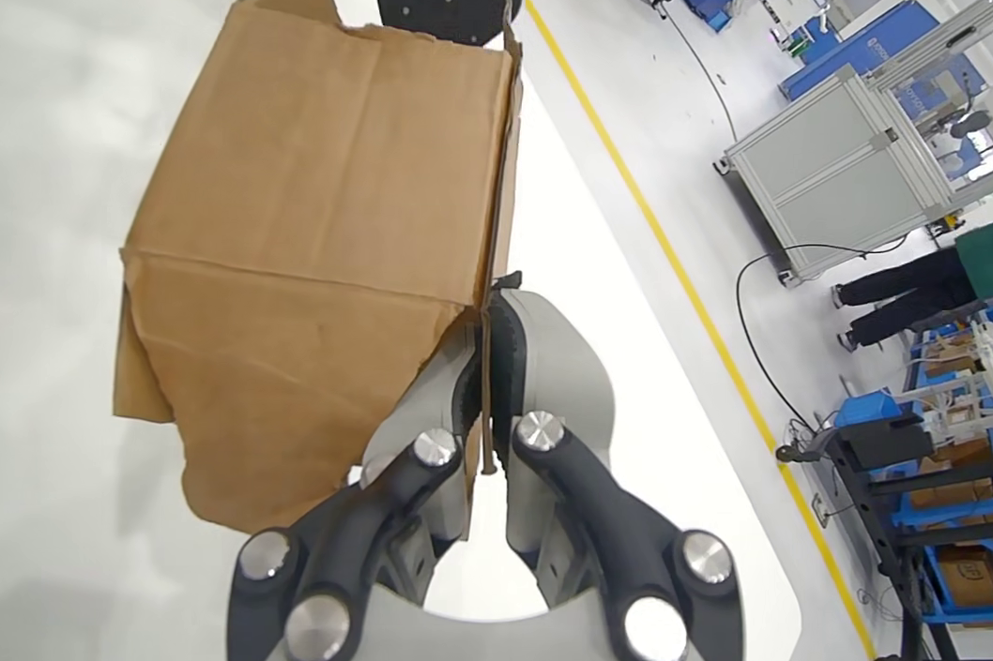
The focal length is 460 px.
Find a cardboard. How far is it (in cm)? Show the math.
Location: (328, 207)
Edge pixels: (148, 188), (459, 319)
Size in pixels = sqrt((459 - 148)^2 + (319 - 188)^2) = 337 px
Physical size ≈ 7.8 cm
Depth = focal length * physical size / size in pixels = 460 * 7.8 / 337 = 10.6 cm
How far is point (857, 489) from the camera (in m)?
1.939
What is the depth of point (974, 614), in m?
2.043
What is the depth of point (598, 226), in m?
0.536
